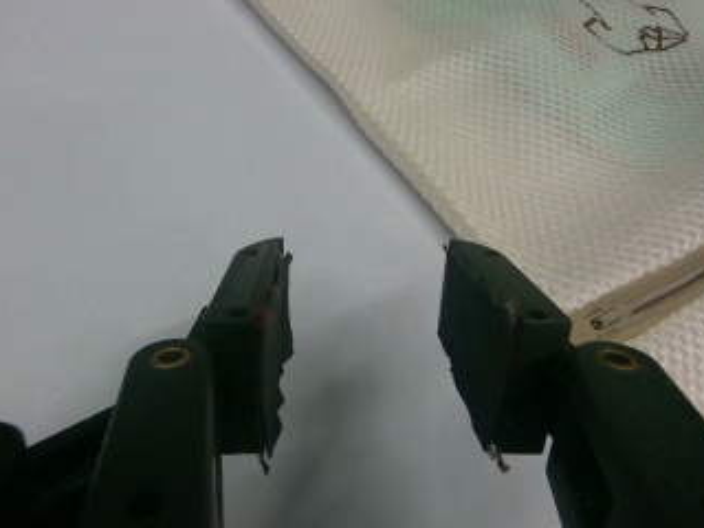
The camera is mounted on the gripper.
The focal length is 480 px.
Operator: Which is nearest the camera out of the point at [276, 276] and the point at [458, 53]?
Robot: The point at [276, 276]
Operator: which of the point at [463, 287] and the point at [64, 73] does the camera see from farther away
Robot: The point at [64, 73]
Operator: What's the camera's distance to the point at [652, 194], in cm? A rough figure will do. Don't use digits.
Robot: Eighteen centimetres
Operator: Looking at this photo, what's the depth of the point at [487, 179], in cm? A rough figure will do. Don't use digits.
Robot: Eighteen centimetres
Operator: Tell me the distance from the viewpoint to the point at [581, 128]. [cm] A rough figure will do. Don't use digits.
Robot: Twenty centimetres
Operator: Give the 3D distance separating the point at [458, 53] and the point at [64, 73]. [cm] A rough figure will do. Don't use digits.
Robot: Seventeen centimetres
